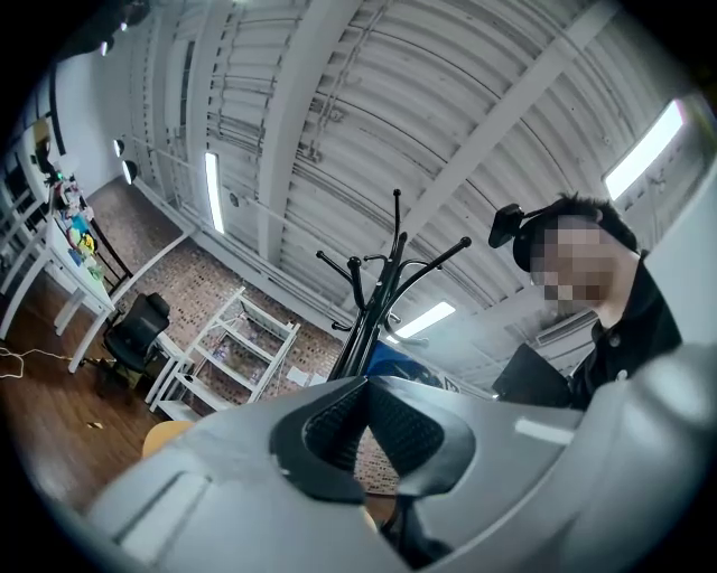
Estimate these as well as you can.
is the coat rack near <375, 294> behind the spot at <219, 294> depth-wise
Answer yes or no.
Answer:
No.
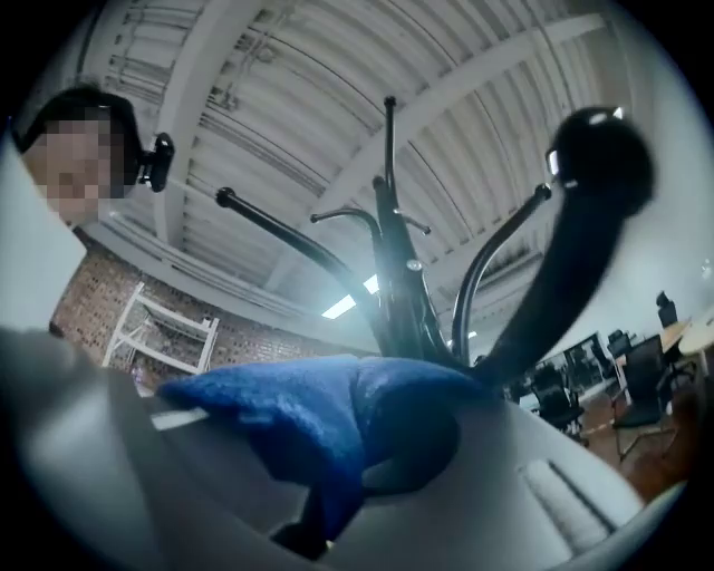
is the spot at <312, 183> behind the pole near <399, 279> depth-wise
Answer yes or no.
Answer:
Yes.
